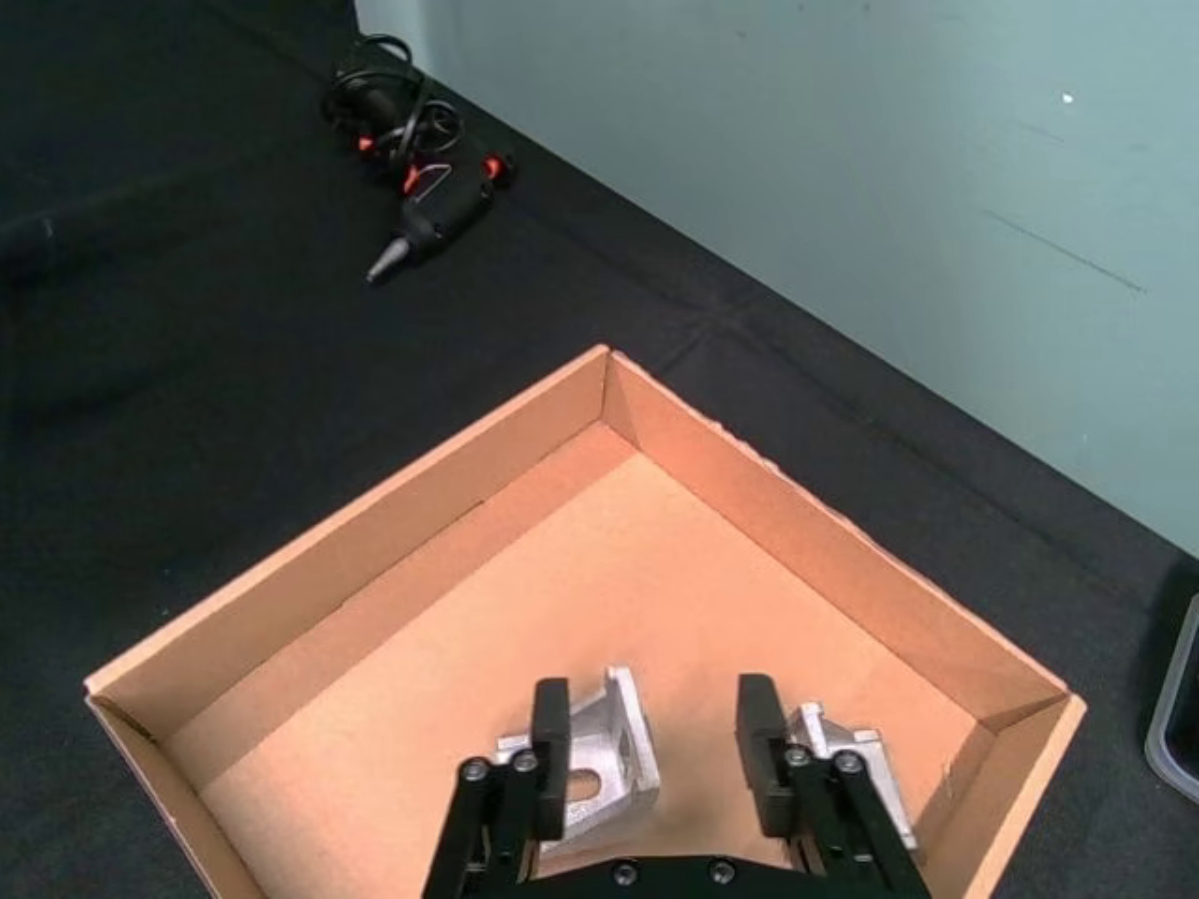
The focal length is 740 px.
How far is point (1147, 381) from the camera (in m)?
0.536
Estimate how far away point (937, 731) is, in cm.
24.8
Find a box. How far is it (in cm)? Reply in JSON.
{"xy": [592, 529], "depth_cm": 28.4}
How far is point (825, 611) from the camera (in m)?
0.271
